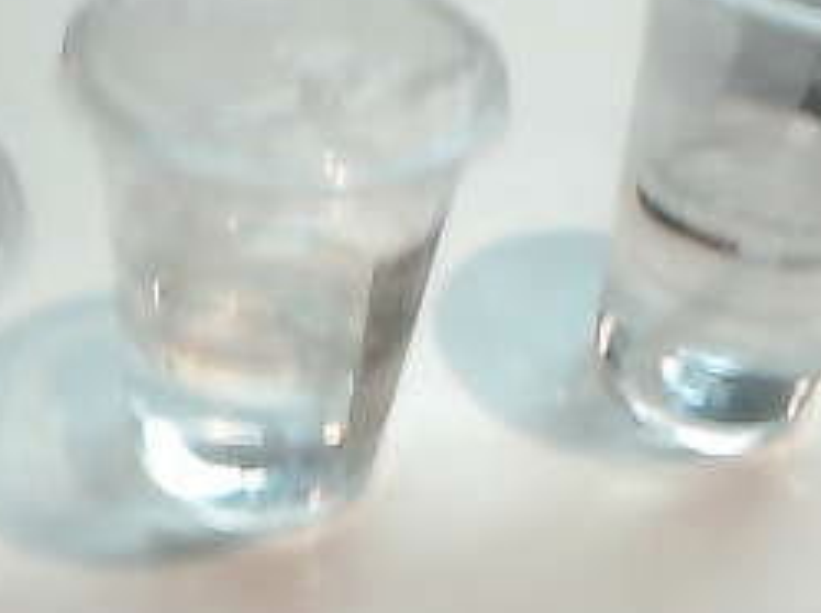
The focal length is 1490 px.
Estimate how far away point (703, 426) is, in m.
0.419
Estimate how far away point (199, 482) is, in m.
0.364
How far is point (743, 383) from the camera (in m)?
0.408
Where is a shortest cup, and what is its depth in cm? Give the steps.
Location: (295, 103)
Endpoints: (117, 263), (451, 200)
Size in pixels = √((451 − 117)² + (263 − 200)²) = 340 px
True size ≈ 7.5 cm
Depth = focal length × true size ÷ size in pixels = 1490 × 7.5 ÷ 340 = 32.9 cm
